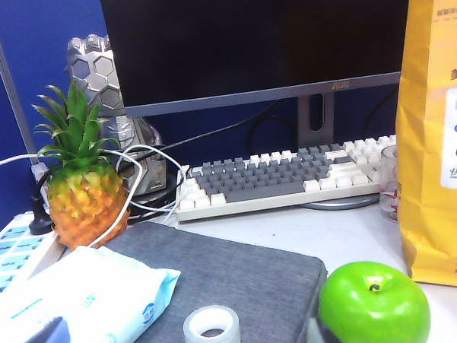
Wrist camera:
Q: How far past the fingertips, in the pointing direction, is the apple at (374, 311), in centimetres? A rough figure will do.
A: Estimated 11 cm.
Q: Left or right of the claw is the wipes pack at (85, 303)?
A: From what I can see, left.
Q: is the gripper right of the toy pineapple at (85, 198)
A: Yes
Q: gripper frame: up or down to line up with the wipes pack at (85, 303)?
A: For pointing at the wipes pack at (85, 303), the required vertical shift in the gripper's own frame is down.
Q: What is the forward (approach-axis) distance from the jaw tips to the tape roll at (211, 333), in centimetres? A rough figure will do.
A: That'd be 13 cm.
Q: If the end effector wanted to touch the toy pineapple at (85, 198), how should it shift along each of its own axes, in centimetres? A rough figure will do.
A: Go 16 cm to the left, 15 cm down and 30 cm forward.
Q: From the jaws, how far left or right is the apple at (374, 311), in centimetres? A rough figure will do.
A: Best guess: 12 cm to the right.
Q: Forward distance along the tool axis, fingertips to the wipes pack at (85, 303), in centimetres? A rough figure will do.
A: Roughly 14 cm ahead of the tips.
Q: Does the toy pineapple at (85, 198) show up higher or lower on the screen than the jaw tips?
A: The toy pineapple at (85, 198) is higher in the picture.
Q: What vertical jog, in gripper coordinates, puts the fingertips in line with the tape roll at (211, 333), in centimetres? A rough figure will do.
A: The up/down move of the end effector in its own frame that lines it up with the tape roll at (211, 333) is 17 cm down.
